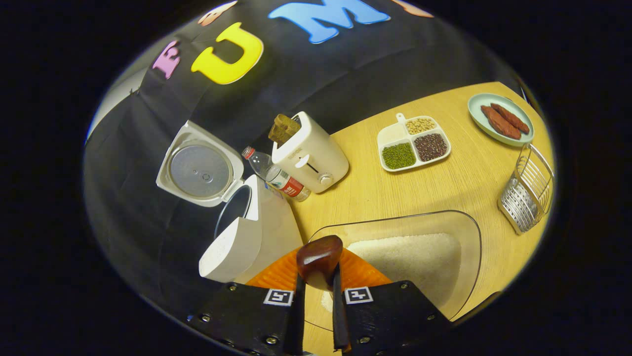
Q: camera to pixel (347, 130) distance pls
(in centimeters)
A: 51.7
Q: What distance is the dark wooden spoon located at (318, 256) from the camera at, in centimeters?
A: 8.8
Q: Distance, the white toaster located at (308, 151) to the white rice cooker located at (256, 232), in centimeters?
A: 20.3
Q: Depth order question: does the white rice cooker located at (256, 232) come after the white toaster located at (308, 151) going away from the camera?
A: no
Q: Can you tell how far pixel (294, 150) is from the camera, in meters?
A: 0.317
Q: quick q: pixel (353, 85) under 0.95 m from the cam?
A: yes
